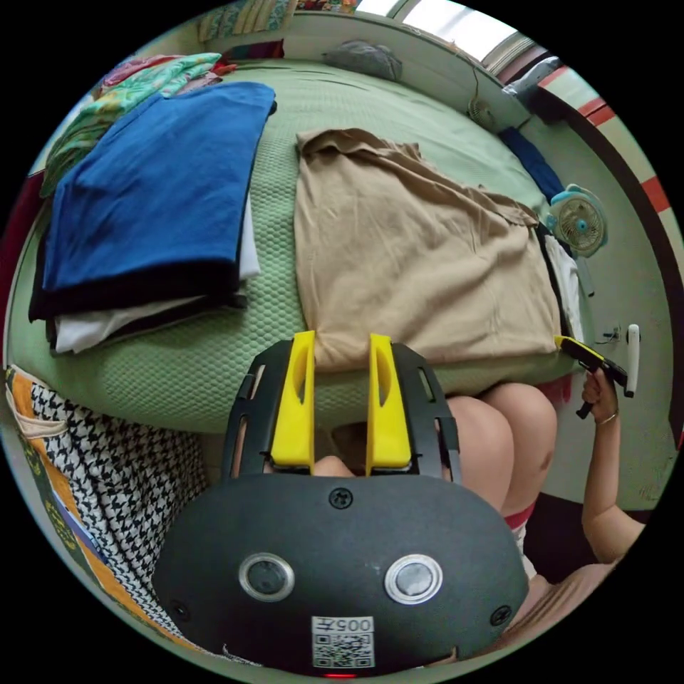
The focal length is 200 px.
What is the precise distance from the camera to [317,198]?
0.615ft

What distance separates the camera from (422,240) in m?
0.215

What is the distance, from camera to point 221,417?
6.94 inches

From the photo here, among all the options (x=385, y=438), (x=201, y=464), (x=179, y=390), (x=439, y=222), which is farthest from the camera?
(x=201, y=464)

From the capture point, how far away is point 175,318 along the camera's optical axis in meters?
0.142

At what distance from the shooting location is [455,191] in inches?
9.34

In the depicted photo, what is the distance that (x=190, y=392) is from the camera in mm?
157

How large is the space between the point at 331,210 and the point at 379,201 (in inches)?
2.36

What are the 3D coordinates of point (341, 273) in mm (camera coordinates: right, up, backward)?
(-5, 72, -189)

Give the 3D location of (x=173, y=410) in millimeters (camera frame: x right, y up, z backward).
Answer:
(-182, -67, -156)

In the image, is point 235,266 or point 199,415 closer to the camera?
point 235,266

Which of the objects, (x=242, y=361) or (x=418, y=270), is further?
(x=418, y=270)

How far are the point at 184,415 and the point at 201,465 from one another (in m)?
0.553

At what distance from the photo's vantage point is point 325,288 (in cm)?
18.5

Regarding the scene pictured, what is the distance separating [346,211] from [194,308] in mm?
184

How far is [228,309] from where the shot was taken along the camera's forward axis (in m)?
0.157

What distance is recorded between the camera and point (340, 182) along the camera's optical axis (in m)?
0.194

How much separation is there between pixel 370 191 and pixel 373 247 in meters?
0.082

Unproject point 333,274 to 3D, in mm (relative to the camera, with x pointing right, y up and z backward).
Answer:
(-12, 70, -186)

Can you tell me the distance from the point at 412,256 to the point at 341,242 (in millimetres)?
84

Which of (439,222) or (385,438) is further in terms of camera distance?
(439,222)

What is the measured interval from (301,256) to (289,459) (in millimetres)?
176

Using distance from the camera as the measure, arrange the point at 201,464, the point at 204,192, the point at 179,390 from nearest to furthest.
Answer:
the point at 204,192 < the point at 179,390 < the point at 201,464
